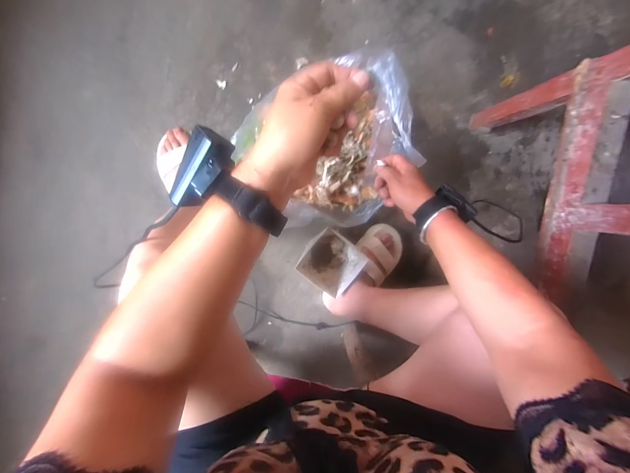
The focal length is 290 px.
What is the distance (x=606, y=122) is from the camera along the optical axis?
42.8 cm

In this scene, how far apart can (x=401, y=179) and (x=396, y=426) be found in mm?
472

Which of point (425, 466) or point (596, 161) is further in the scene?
point (596, 161)

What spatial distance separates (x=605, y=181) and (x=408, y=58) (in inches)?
19.15

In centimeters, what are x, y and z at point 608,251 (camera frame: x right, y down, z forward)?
(71.1, 3.7, 70.3)

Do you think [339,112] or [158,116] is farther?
[158,116]

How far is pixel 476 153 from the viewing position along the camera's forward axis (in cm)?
75.7

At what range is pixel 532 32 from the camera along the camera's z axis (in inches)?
28.85

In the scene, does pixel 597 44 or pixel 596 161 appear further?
pixel 597 44

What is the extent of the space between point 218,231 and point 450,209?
339 millimetres

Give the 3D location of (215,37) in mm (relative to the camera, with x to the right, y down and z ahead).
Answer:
(-227, -455, 666)

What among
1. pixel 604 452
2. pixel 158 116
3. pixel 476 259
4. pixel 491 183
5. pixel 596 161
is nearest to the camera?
pixel 604 452

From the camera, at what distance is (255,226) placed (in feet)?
0.817

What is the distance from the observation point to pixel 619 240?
26.42 inches

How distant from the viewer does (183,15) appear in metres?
0.650

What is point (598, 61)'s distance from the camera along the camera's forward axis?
43.9 centimetres

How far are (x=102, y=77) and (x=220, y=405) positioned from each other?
0.720 meters

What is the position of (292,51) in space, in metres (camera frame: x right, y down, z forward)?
(-0.053, -0.433, 0.681)

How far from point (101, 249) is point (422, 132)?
861mm

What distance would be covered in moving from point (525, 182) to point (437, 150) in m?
0.254

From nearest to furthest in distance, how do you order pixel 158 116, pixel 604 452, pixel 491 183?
pixel 604 452 → pixel 158 116 → pixel 491 183

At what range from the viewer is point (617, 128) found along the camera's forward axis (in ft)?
1.396

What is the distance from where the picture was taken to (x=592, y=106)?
445mm
